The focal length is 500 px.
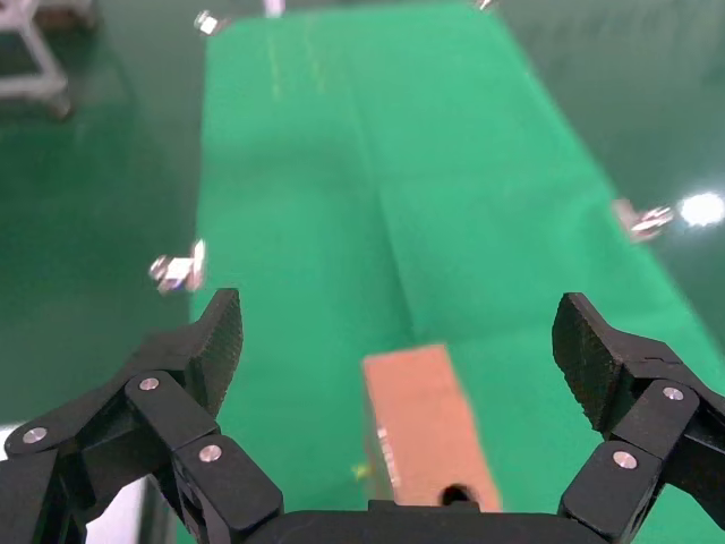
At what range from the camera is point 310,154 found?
79.1cm

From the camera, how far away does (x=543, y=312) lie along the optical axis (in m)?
0.580

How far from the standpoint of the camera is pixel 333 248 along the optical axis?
0.676 m

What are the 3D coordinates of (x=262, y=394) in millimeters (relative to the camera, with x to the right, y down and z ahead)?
(-112, 138, 553)

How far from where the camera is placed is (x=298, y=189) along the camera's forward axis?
0.747m

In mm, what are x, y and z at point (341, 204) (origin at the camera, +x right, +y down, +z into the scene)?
(-30, -98, 722)

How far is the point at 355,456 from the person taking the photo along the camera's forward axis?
1.673 feet

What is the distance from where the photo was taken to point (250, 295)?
0.639 m

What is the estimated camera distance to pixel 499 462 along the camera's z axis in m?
0.489

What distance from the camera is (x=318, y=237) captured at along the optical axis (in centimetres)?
69.0

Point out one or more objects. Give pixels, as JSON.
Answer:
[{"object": "box", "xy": [420, 419]}]
